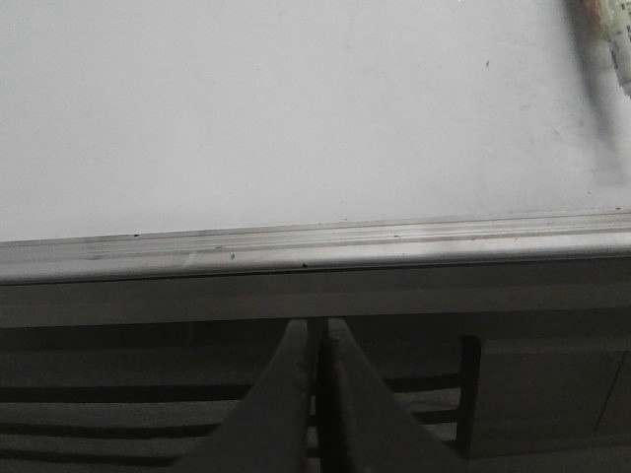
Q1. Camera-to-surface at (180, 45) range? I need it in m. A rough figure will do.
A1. 0.23 metres.

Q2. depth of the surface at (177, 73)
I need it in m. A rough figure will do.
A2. 0.23 metres.

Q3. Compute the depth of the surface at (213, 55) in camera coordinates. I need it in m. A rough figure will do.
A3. 0.23 metres.

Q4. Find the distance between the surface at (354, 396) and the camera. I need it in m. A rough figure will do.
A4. 0.08 metres.

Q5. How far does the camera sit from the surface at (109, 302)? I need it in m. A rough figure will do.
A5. 0.24 metres.

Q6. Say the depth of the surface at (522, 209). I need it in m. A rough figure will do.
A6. 0.21 metres.

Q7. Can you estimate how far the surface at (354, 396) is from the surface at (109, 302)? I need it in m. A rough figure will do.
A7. 0.19 metres.

